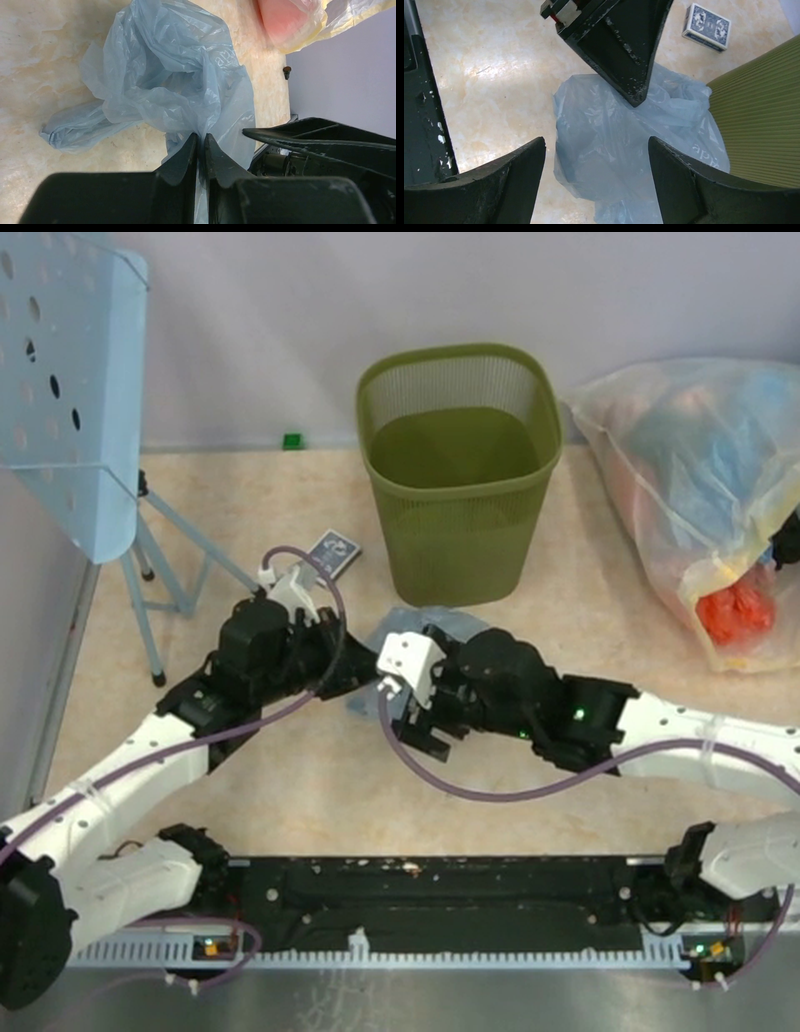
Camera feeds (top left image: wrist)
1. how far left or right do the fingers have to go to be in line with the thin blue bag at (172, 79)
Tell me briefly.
Maybe 2.6 centimeters to the left.
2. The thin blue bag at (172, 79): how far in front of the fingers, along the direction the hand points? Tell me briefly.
Estimated 6.2 centimeters.
